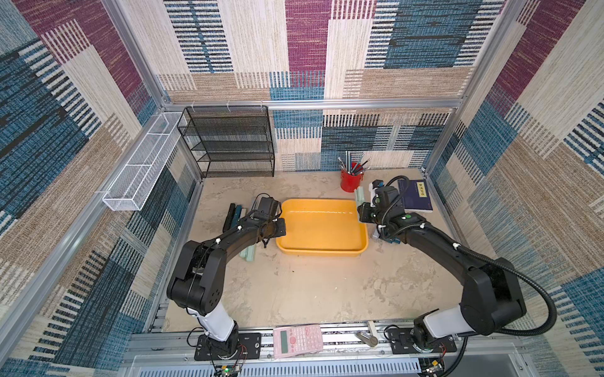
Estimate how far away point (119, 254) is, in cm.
73.1
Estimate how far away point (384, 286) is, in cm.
86.6
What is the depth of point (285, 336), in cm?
75.6
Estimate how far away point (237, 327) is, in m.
0.69
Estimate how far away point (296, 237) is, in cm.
98.3
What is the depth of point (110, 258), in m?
0.70
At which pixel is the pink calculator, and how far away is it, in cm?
(293, 339), 75.1 cm
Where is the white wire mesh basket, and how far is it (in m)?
(131, 186), 0.722 m
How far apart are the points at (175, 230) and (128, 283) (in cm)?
31.1
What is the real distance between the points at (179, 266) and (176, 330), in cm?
45.7
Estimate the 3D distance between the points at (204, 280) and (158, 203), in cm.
60.3
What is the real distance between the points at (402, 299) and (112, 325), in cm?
92.1
